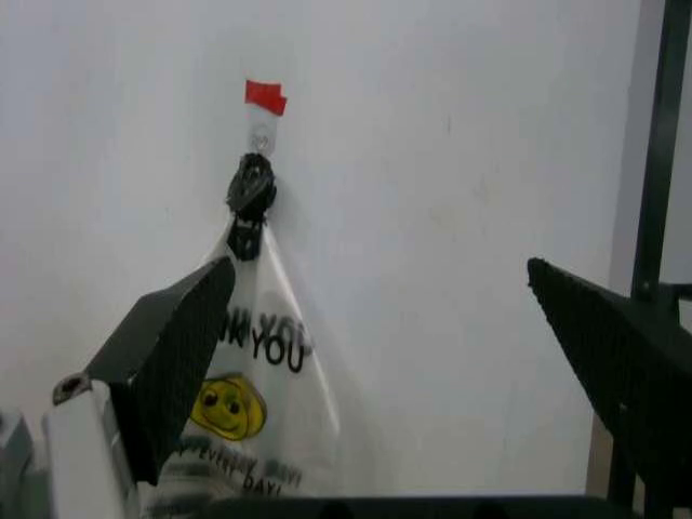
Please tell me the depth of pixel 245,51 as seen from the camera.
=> 0.506 meters.
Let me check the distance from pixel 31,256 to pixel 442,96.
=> 0.625 meters.
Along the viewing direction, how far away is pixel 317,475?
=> 0.449 meters.
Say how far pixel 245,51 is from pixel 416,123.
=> 0.258 meters.
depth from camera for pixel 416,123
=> 0.502 meters.
